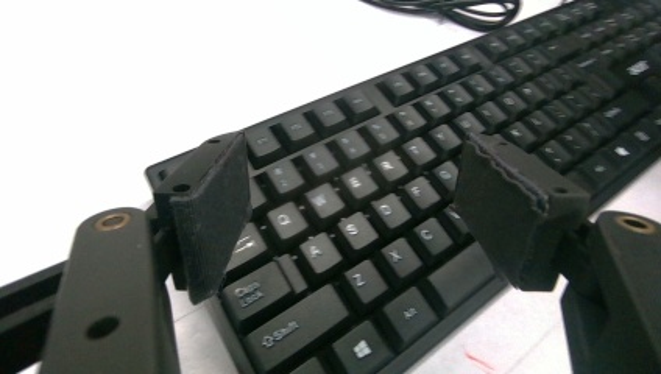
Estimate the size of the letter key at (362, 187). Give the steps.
True span ≈ 1.4 cm
Edges: (354, 170), (367, 197)
Span in the image = √((367 − 354)² + (197 − 170)²) = 30 px
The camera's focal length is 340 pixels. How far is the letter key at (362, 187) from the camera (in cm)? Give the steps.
Depth = focal length × true span ÷ span in the image = 340 × 1.4 ÷ 30 = 15.9 cm
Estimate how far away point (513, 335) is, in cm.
15.2
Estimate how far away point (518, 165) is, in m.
0.081
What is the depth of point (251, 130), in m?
0.166
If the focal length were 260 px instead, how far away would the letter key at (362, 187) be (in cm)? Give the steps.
Depth = focal length × true span ÷ span in the image = 260 × 1.4 ÷ 30 = 12.1 cm
